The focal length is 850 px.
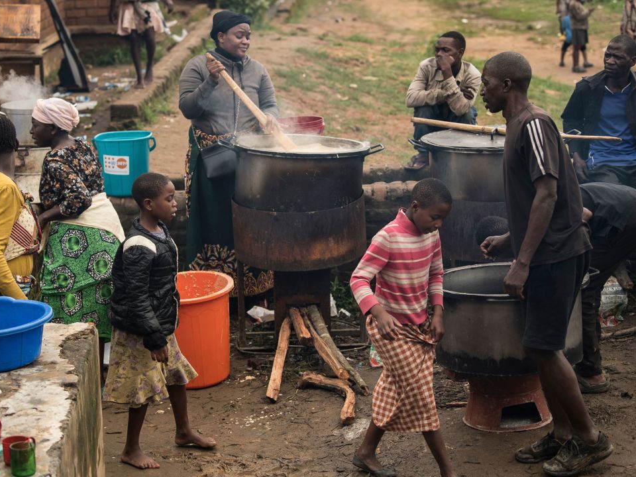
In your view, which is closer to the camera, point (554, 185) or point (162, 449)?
point (554, 185)

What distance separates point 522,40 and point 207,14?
22.6 ft

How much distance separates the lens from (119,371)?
4248 millimetres

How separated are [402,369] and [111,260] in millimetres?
1866

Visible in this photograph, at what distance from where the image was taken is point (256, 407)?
5154mm

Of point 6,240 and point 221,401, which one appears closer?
point 6,240

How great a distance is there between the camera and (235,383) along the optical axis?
5.52 meters

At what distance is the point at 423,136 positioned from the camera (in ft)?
19.7

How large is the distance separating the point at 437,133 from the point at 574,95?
3.36 ft

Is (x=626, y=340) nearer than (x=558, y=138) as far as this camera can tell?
No

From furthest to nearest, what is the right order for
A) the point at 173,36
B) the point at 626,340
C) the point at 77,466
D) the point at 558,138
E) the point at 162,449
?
1. the point at 173,36
2. the point at 626,340
3. the point at 162,449
4. the point at 558,138
5. the point at 77,466

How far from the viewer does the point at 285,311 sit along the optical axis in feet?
19.1

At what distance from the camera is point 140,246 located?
4054 mm

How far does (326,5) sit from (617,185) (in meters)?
18.4

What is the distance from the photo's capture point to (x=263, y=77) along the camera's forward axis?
20.4 feet

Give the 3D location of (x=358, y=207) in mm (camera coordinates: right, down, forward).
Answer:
(264, -207, 5642)

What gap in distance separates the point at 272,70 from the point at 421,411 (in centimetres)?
946

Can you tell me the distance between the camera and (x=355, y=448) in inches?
177

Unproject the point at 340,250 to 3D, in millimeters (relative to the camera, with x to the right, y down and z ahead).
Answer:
(144, 80, 5560)

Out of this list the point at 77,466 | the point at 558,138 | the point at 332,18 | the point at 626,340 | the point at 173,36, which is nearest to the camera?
the point at 77,466

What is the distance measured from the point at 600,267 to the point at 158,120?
6238 millimetres

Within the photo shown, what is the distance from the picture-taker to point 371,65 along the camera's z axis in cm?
1468

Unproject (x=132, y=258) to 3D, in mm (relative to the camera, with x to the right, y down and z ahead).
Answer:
(-886, 96, 4045)
